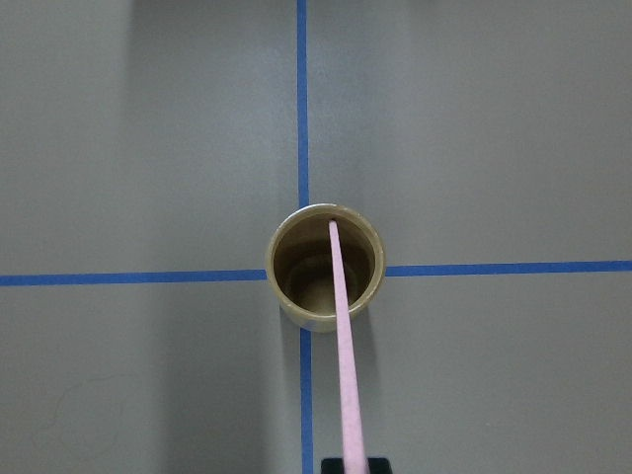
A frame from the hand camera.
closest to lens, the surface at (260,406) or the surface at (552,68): the surface at (260,406)
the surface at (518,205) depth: 45.6 centimeters
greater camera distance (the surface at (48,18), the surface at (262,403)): the surface at (48,18)
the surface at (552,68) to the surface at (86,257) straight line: 52.1 centimeters
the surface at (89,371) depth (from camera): 42.9 centimeters
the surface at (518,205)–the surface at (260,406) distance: 31.8 centimeters
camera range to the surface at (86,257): 45.0 centimeters
